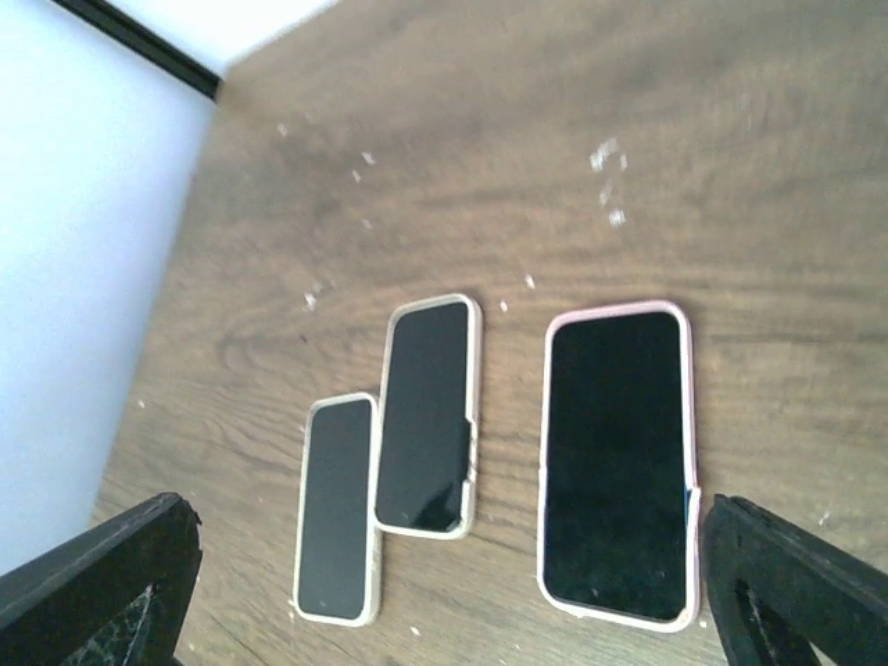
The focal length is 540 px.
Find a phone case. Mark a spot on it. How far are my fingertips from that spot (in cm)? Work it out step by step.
Where the fingertips would meet: at (450, 528), depth ~ 9.5 cm
Phone case: at (648, 305), depth ~ 27.7 cm
Ahead = object depth - fingertip depth = 27.7 - 9.5 = 18.2 cm
Right of the fingertips ~ 10.5 cm
Down from the fingertips ~ -4.8 cm
Straight-line distance = sqrt(ahead**2 + right**2 + down**2) = sqrt(18.2**2 + 10.5**2 + (-4.8)**2) = 21.6 cm
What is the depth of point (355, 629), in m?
0.354
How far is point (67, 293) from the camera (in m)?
0.698
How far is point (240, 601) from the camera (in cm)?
43.7
